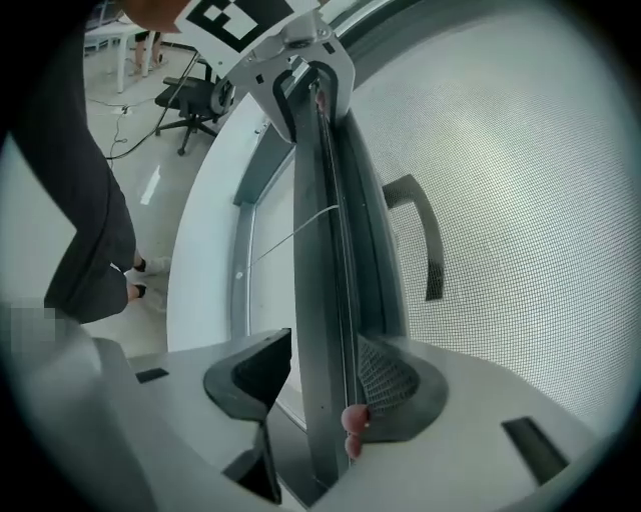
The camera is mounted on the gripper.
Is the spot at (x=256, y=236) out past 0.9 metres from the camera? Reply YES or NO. NO.
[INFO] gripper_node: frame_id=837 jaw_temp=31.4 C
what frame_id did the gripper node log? 837
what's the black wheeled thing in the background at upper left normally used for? Sitting at a desk
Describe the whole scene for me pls A fisheye view looks down past pale gripper jaws with dark pads at a long dark grey frame bar, with a fine white mesh panel to the right. Fingertips show near the jaws, and another gripper-like tool with a black-and-white square marker is at the top. On the left, someone in dark trousers stands on a shiny floor, with an office chair and a white table behind.
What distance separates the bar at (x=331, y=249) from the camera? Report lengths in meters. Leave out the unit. 0.137
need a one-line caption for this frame Wrist-camera view of gripper jaws around a dark frame with a mesh panel beside it.
